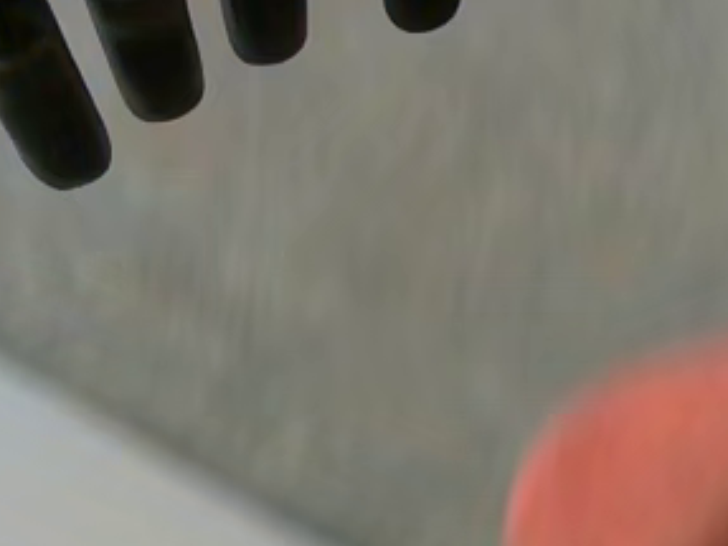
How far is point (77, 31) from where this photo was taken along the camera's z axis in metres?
0.614

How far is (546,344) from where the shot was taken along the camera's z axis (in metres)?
0.611

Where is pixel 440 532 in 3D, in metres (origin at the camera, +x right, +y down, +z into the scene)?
(0.049, 0.168, 0.632)

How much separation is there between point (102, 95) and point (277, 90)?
0.343 feet

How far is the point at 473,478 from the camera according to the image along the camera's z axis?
24.61 inches

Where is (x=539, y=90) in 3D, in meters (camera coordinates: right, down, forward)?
(0.104, -0.107, 0.594)

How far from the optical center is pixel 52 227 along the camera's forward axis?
2.069ft

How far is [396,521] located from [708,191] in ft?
0.930

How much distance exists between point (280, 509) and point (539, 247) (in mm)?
235

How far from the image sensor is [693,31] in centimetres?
58.3

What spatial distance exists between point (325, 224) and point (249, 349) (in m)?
0.091

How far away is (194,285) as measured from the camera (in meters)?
0.627

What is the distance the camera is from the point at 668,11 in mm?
583

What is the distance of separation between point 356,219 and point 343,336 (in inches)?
2.85

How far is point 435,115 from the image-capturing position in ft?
1.974

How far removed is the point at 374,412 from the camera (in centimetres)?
62.6

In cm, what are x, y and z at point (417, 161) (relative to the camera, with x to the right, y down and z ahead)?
(3.3, -6.5, 60.5)

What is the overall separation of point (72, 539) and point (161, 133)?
0.795 feet
